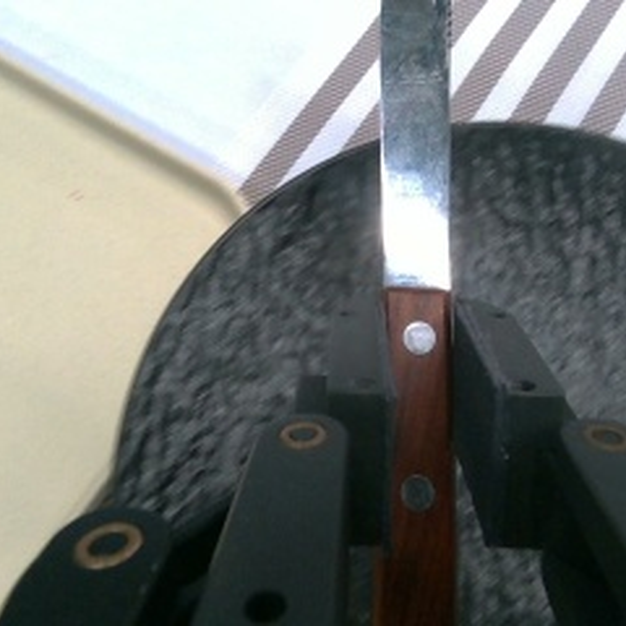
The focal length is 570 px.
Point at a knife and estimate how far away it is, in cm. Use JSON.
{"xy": [416, 564], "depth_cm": 9.1}
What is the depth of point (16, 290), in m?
0.20
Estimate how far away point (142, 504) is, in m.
0.15
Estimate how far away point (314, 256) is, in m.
0.17
